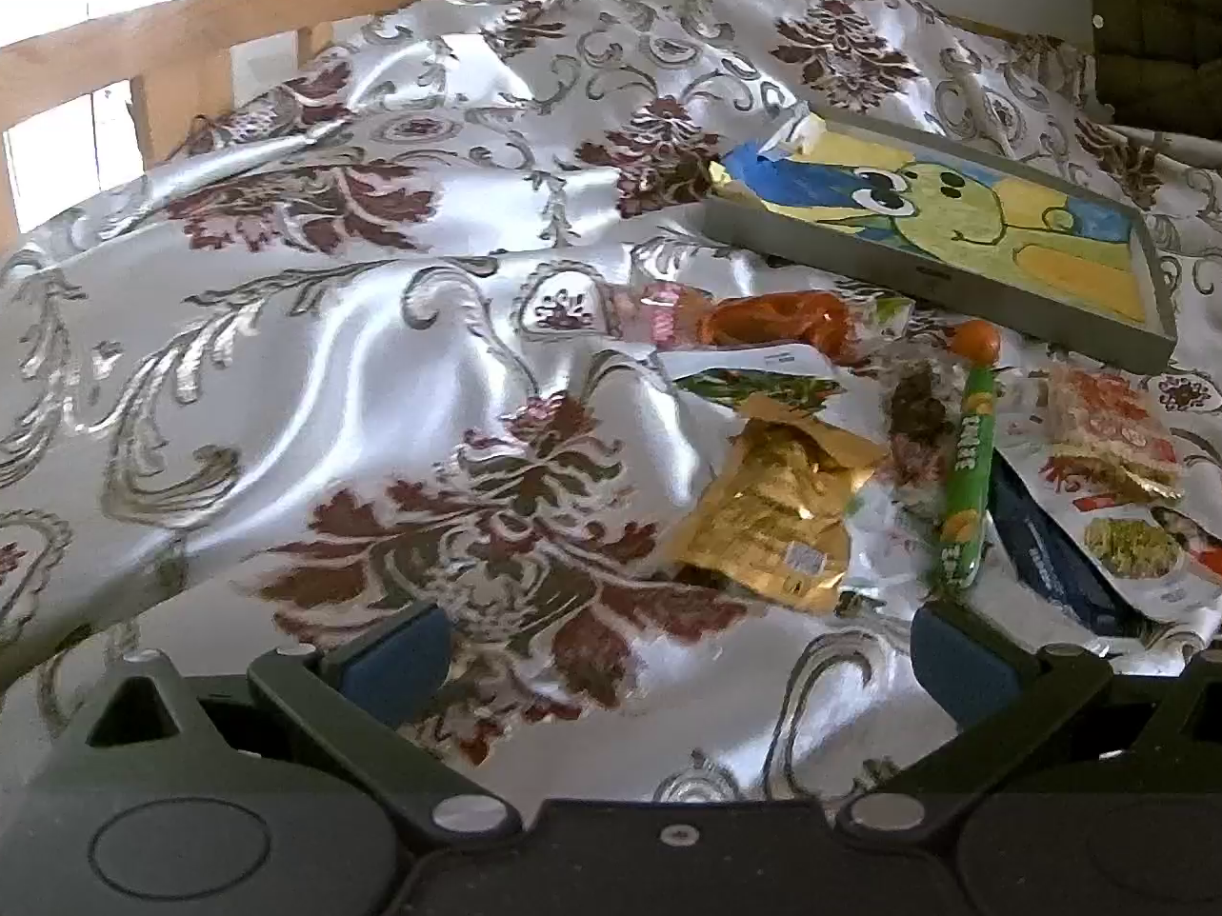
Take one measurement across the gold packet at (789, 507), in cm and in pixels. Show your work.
Actual size ≈ 5.7 cm
Edge pixels: (714, 478), (850, 532)
Apparent size = √((850 − 714)² + (532 − 478)²) = 146 px
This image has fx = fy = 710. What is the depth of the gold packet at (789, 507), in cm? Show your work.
Depth = focal length × actual size / apparent size = 710 × 5.7 / 146 = 27.7 cm
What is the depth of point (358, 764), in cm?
6.4
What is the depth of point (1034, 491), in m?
0.306
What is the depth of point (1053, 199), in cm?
59.2
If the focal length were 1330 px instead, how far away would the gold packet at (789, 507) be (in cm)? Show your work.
Depth = focal length × actual size / apparent size = 1330 × 5.7 / 146 = 51.9 cm
